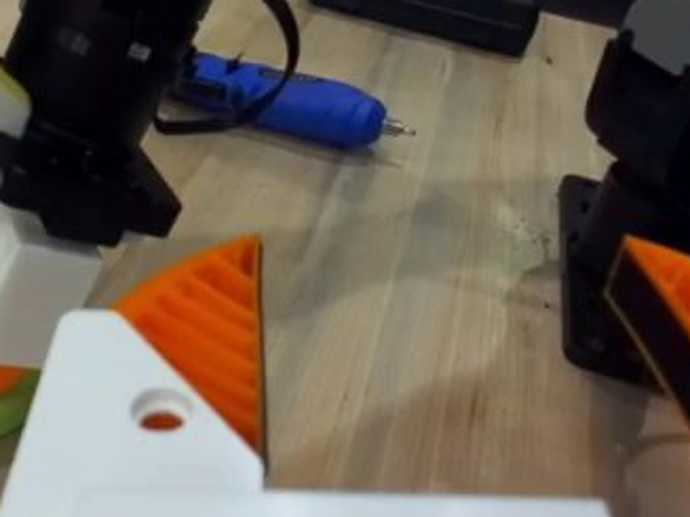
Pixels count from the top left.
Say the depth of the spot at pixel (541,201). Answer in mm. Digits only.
567

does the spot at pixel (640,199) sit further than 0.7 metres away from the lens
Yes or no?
No.

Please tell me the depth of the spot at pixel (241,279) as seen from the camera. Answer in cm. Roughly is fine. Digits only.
15

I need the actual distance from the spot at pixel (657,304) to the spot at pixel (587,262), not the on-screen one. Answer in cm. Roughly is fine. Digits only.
31

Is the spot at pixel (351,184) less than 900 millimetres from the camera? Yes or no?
Yes.

